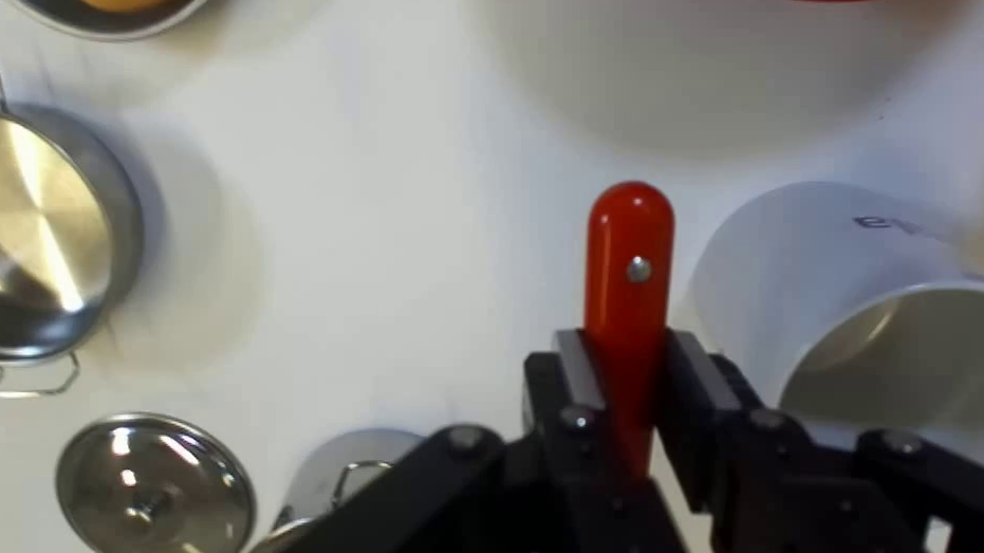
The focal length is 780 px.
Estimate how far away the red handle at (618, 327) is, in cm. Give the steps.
Real size ≈ 1.7 cm
Opposite edges: (584, 325), (665, 330)
Size in the image = sqrt((665 - 584)^2 + (330 - 325)^2) = 81 px
Distance from the camera = focal length * real size / size in the image = 780 * 1.7 / 81 = 16.4 cm
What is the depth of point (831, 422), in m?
0.269
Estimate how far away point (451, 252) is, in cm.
30.8
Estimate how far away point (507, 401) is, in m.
0.335
